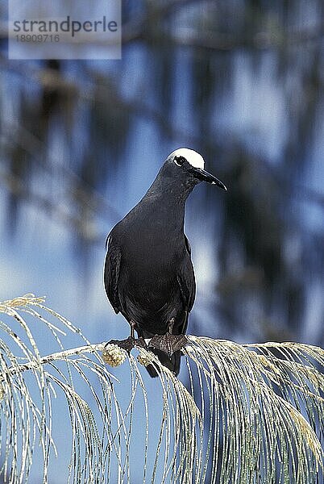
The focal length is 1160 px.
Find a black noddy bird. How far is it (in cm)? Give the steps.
Pixel: (157, 260)
Edges: (151, 375), (172, 152)
Size in the image = sqrt((172 - 151)^2 + (375 - 152)^2) = 224 px
Actual size: about 25.0 cm
Distance = focal length * actual size / size in the image = 1160 * 25.0 / 224 = 129.5 cm
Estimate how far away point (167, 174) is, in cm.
128.9
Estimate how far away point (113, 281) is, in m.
1.33
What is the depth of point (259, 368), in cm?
105.1
